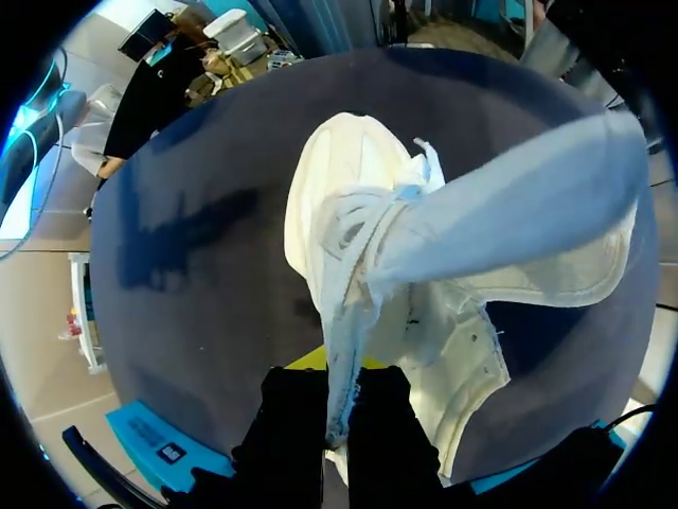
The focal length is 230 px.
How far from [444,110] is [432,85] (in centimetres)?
4.2

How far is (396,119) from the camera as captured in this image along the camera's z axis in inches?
7.79

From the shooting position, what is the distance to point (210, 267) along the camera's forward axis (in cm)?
24.8

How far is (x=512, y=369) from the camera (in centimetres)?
16.7

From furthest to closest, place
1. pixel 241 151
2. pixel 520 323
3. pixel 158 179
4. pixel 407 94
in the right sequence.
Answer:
1. pixel 158 179
2. pixel 241 151
3. pixel 407 94
4. pixel 520 323

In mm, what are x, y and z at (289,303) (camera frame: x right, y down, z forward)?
(-48, 45, 223)

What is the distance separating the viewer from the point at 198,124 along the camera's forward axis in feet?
0.86

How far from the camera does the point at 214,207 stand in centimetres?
24.7

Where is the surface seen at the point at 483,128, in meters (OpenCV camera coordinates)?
(0.160, -0.143, 0.175)

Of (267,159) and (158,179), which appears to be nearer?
(267,159)

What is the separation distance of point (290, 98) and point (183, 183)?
0.648 feet

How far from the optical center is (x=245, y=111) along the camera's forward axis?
0.24 metres

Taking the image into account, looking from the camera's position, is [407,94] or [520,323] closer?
[520,323]

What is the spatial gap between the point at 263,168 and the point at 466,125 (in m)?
0.23

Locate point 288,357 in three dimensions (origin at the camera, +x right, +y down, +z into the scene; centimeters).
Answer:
(-5.3, 10.7, 22.4)

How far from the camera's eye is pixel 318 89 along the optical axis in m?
0.22

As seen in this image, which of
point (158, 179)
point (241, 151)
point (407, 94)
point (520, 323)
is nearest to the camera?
point (520, 323)

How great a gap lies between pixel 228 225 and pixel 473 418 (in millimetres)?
371

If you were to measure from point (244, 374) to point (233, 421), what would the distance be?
0.11 meters

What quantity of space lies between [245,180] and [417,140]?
0.20 meters

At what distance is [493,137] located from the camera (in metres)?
0.17

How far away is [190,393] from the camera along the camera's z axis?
269 mm
